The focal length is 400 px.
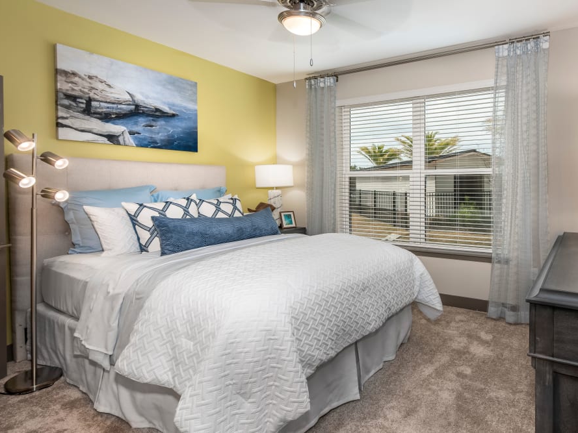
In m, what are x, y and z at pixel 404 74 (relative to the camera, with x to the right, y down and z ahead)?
(1.18, -1.45, 4.10)

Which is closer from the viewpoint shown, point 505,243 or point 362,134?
point 505,243

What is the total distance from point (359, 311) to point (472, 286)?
2253mm

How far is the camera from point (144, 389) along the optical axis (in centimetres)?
183

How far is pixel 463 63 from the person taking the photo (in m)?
3.77

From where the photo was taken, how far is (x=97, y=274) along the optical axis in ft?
7.15

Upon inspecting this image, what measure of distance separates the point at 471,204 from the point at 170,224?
2886 mm

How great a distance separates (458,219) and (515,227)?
57cm

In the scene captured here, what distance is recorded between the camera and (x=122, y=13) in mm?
2953

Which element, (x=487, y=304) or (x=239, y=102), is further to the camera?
(x=239, y=102)

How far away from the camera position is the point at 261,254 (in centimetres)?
215

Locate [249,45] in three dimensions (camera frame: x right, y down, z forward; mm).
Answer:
(-358, -1567, 3635)

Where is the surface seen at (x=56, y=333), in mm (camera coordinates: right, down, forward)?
(-1419, 715, 2404)

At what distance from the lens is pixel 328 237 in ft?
9.20

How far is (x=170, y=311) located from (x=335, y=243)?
4.07ft

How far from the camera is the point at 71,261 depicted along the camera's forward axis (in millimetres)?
2458

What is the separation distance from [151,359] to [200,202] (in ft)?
5.05

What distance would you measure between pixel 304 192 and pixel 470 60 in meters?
2.22

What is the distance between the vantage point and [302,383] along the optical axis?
4.99 ft

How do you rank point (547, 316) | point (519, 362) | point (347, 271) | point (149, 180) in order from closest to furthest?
point (547, 316) → point (347, 271) → point (519, 362) → point (149, 180)

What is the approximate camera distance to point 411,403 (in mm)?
2151

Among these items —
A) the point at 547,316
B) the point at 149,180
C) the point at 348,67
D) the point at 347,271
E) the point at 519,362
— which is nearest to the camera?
the point at 547,316
